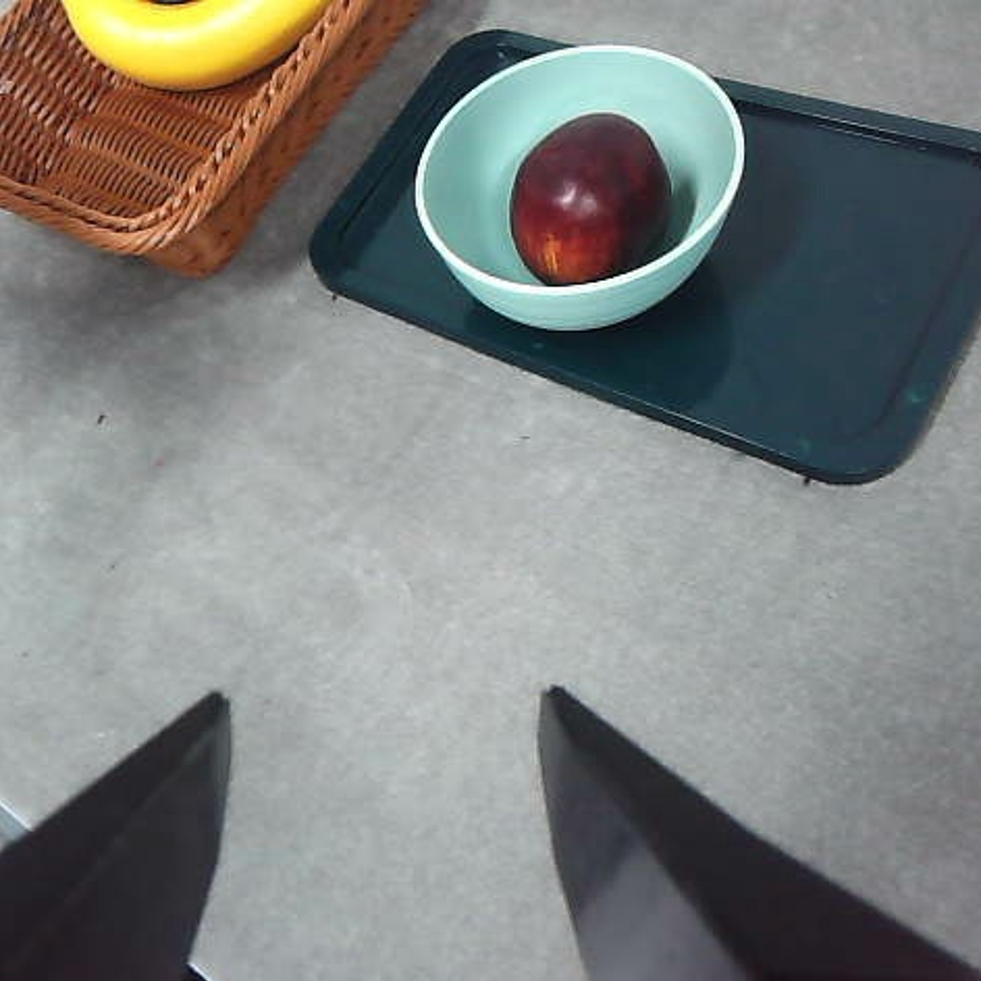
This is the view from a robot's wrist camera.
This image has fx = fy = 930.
Up or down: which image direction moves the gripper away from the dark maroon plum?
(a) up
(b) down
Answer:
(b) down
In this photo, with respect to the black tray at (863, 312), does the dark maroon plum appear left or right?
(a) right
(b) left
Answer:
(b) left
In this photo, is the teal bowl at (472, 233) on the right or the left side of the gripper?
(a) left
(b) right
Answer:
(b) right
